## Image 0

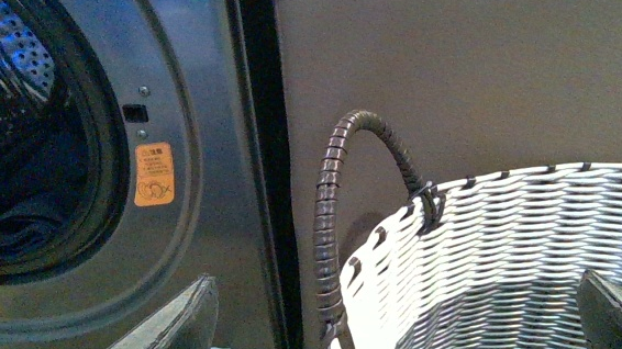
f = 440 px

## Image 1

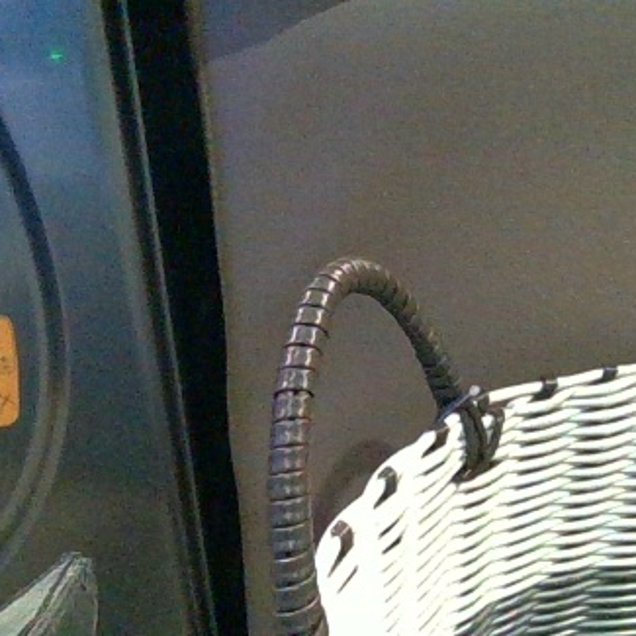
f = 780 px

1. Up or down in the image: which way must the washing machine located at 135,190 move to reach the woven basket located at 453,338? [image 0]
down
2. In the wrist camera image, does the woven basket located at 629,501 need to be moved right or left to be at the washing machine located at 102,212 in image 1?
left
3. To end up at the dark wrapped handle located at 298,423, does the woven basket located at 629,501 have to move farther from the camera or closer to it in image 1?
closer
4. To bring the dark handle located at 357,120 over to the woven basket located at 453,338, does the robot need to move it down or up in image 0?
down
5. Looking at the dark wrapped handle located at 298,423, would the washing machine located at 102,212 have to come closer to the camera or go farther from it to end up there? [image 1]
closer
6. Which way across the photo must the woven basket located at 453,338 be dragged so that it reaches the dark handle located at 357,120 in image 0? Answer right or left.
left
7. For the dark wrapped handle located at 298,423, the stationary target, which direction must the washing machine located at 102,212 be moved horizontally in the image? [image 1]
right
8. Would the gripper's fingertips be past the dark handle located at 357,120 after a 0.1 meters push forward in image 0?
No
